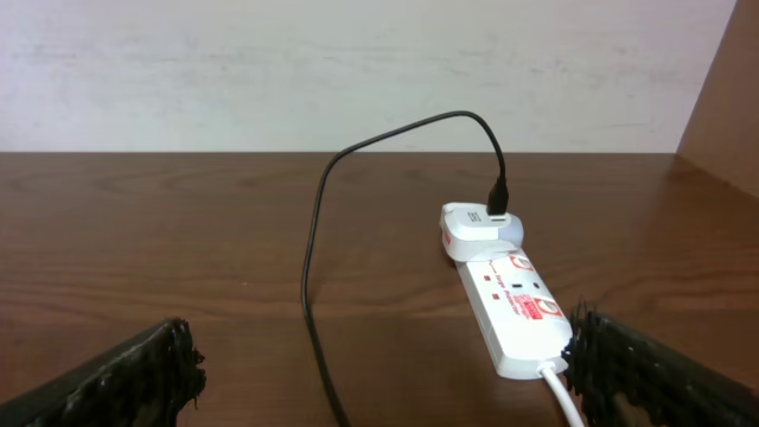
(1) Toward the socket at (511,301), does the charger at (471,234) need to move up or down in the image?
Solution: down
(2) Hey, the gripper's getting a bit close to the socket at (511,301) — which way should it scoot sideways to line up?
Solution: right
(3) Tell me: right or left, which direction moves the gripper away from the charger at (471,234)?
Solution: left
